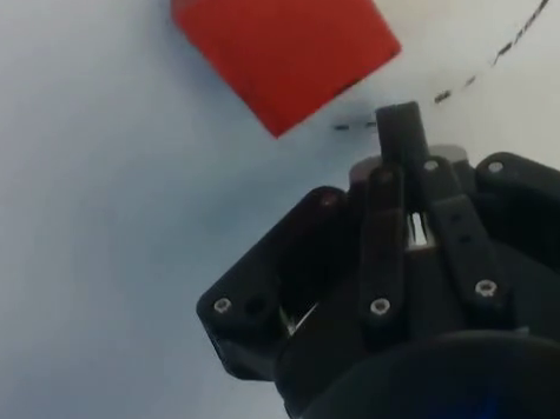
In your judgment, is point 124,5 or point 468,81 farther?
point 468,81

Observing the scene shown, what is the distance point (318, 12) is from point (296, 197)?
0.389 ft

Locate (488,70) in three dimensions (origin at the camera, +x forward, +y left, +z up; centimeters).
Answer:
(29.3, -8.5, 5.7)

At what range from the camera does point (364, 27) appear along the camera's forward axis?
21.6 centimetres

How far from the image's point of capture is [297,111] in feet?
0.754

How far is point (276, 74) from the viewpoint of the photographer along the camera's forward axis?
0.221 meters

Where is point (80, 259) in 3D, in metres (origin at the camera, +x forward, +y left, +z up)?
(0.322, 0.088, -0.022)

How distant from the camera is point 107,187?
302mm

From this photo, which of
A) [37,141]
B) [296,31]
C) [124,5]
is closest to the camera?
[296,31]

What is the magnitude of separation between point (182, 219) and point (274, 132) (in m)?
0.096

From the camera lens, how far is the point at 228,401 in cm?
39.4

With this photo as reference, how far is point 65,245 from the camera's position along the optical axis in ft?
1.040

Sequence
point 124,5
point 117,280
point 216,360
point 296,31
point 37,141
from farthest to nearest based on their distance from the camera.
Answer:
point 216,360
point 117,280
point 37,141
point 124,5
point 296,31

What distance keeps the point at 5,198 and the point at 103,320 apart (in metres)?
0.079

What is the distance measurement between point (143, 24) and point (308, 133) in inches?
3.08

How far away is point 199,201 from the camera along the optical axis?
0.312m

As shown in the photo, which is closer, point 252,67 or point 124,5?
point 252,67

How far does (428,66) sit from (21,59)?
0.153 metres

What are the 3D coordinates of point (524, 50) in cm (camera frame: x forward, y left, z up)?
(29.0, -9.9, 6.5)

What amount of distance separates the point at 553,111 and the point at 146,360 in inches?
9.00

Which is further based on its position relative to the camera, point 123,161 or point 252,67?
point 123,161

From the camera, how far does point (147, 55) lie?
0.889 feet

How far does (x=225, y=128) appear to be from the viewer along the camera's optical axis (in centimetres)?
29.3
